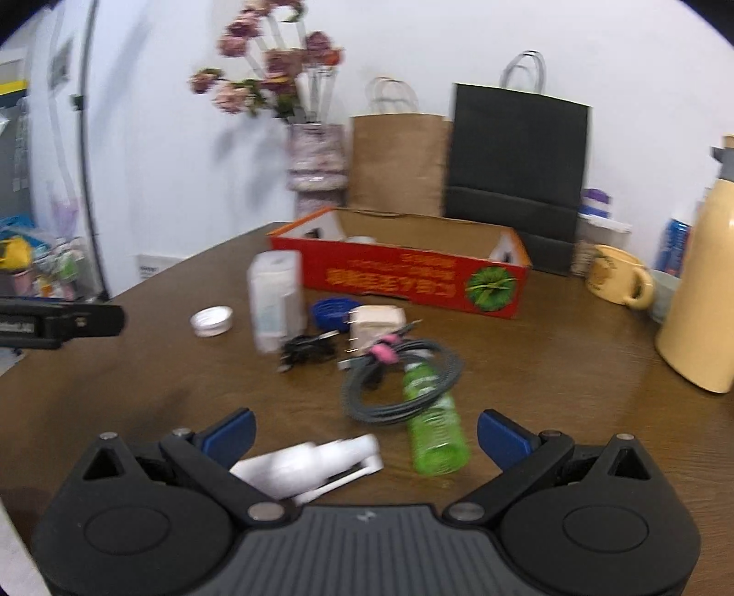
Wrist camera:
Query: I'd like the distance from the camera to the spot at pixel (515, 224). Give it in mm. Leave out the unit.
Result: 550
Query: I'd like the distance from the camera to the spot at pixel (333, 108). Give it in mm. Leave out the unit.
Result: 659
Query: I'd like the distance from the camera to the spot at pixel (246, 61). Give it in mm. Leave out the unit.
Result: 645
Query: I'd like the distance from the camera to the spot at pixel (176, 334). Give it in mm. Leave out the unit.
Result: 341
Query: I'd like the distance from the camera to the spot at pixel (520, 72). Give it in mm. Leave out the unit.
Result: 487
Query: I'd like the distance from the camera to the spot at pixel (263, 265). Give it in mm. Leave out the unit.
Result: 299
